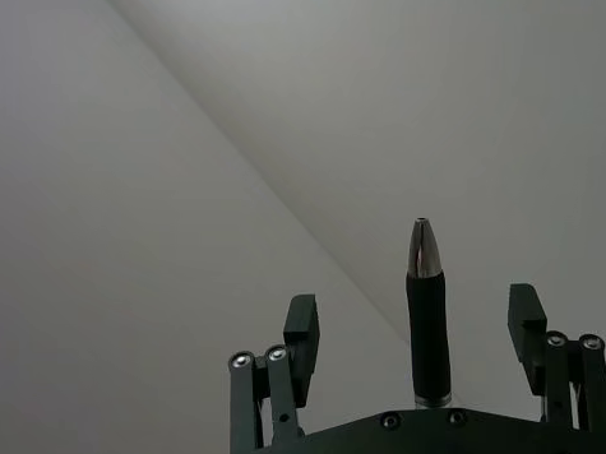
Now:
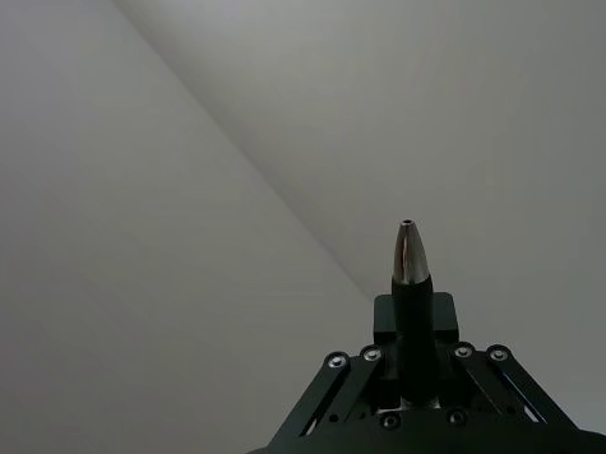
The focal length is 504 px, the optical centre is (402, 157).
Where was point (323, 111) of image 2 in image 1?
[325, 116]
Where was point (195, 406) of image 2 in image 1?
[201, 410]
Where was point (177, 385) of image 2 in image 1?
[183, 389]
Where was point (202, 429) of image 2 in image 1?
[207, 433]
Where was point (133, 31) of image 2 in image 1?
[136, 37]
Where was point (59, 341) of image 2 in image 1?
[65, 346]
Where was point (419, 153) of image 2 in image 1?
[420, 157]
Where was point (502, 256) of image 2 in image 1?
[504, 259]
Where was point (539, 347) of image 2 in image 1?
hidden
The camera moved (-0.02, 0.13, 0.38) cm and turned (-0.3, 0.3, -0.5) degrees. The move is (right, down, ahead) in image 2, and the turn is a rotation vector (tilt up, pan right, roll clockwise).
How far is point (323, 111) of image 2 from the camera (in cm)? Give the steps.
Same point in image 1: (325, 116)
Lens distortion: small
Without the rotation = (325, 116) rotated by (0.3, -0.3, 0.5) degrees = (323, 113)
Parallax in y = 113 - 111 = 2 px, too small to triangulate
Estimated depth: about 52.8 cm
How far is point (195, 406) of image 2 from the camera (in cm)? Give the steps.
Same point in image 1: (201, 410)
Lens distortion: small
Without the rotation = (201, 410) rotated by (0.3, -0.3, 0.5) degrees = (196, 405)
Parallax in x = 196 - 195 = 1 px, too small to triangulate
Estimated depth: about 68.5 cm
